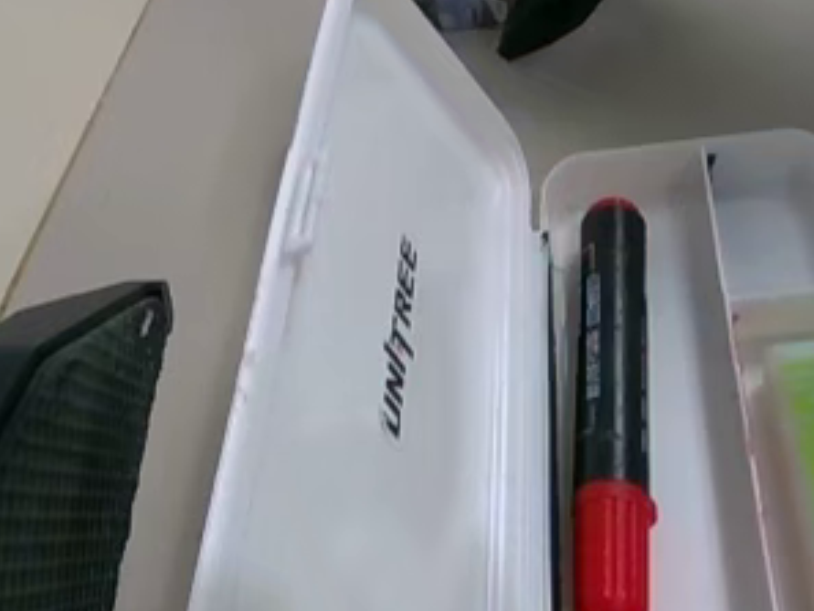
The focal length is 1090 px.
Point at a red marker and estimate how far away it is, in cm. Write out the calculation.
Location: (615, 510)
Edges: (576, 419), (645, 419)
Apparent size = 645 − 576 = 69 px
Physical size ≈ 1.6 cm
Distance = focal length × physical size ÷ apparent size = 1090 × 1.6 ÷ 69 = 25.3 cm
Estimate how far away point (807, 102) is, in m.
0.327
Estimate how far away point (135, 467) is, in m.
0.094
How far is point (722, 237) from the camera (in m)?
0.292
